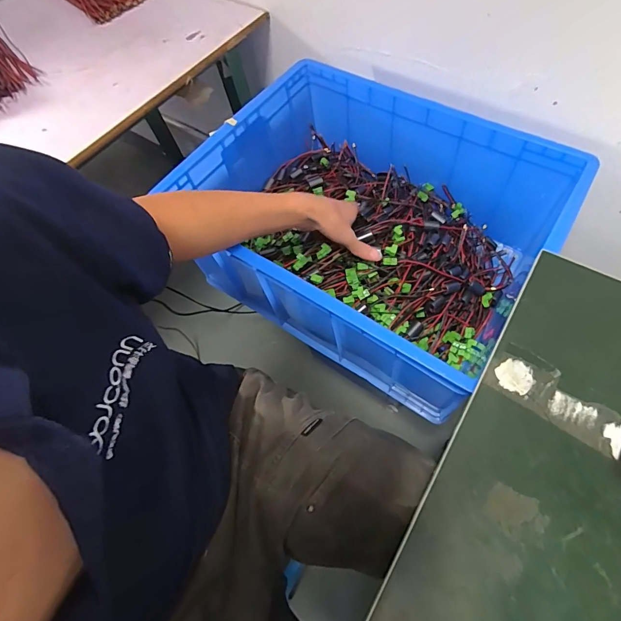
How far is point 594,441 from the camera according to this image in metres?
0.34

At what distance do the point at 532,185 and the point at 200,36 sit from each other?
2.192 ft

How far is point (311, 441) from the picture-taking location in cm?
46.1

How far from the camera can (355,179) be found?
771 millimetres

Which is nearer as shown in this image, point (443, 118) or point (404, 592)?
point (404, 592)

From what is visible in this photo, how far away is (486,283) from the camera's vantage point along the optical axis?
66.6 centimetres

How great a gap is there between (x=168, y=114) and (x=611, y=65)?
1.22 metres

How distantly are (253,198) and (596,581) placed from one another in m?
0.50

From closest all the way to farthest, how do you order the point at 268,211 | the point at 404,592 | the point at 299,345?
the point at 404,592 → the point at 268,211 → the point at 299,345

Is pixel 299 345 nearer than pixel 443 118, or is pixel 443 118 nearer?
pixel 443 118

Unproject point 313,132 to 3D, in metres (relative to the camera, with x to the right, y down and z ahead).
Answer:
(0.007, -0.373, 0.793)

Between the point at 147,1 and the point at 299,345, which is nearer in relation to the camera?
the point at 147,1

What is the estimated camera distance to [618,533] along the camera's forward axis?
0.31 metres

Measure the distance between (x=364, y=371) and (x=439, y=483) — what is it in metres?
0.30

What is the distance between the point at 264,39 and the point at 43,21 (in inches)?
18.09

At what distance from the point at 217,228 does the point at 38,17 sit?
78.3cm

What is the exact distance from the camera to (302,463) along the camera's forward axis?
451mm

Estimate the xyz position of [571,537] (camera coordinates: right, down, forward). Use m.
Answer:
(0.215, 0.186, 0.312)

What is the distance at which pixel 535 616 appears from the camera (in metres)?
0.29

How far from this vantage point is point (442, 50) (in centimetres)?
61.6

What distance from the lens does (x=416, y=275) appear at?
62.4 centimetres

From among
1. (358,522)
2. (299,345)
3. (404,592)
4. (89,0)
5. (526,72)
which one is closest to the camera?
(404,592)

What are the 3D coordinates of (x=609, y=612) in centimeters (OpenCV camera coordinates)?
(22.8, 22.8, 28.9)
